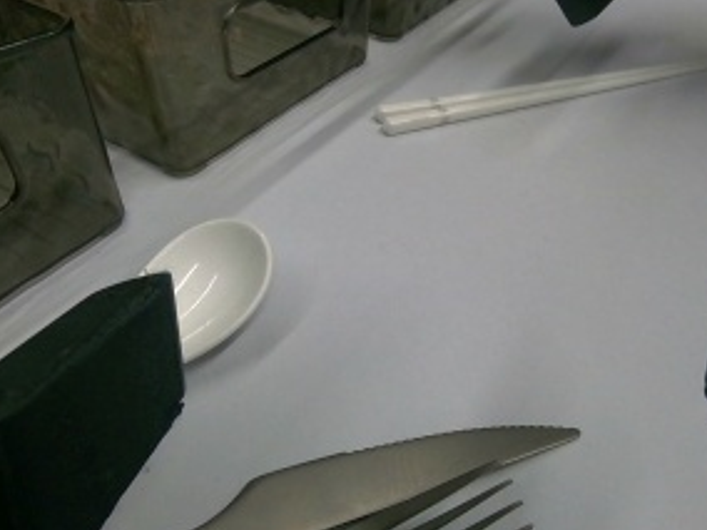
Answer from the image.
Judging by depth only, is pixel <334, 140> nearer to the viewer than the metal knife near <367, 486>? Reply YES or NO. NO
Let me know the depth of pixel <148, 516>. Looks like 14.5 centimeters.
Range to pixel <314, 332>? I'd say 18.8 centimeters.
